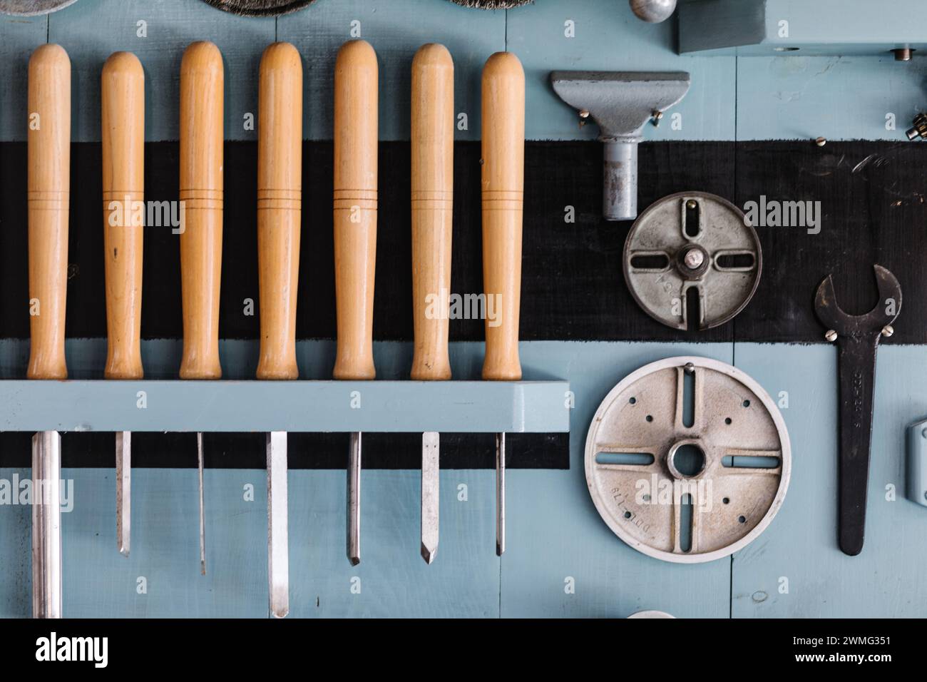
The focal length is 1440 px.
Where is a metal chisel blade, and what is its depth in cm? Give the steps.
Pixel: (277, 523)
Edge pixels: (277, 431), (278, 616)
Apparent size = √((278 - 277)² + (616 - 431)²) = 185 px
Real size ≈ 13.5 cm
Depth = focal length × real size / apparent size = 1440 × 13.5 / 185 = 105.1 cm
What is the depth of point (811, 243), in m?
1.101
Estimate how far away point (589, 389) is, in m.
1.104
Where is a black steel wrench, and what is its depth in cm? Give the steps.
Pixel: (856, 394)
Edge pixels: (851, 555), (876, 265)
Apparent size = √((876 - 851)² + (555 - 265)²) = 291 px
Real size ≈ 22.1 cm
Depth = focal length × real size / apparent size = 1440 × 22.1 / 291 = 109.4 cm
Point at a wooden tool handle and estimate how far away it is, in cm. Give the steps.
Pixel: (202, 203)
Edge pixels: (200, 376), (202, 42)
Apparent size = √((202 - 200)² + (376 - 42)²) = 334 px
Real size ≈ 24.4 cm
Depth = focal length × real size / apparent size = 1440 × 24.4 / 334 = 105.2 cm
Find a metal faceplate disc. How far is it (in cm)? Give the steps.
Pixel: (658, 460)
Edge pixels: (606, 521), (769, 397)
Apparent size = √((769 - 606)² + (521 - 397)²) = 205 px
Real size ≈ 15.6 cm
Depth = focal length × real size / apparent size = 1440 × 15.6 / 205 = 109.6 cm
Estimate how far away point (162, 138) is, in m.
1.095
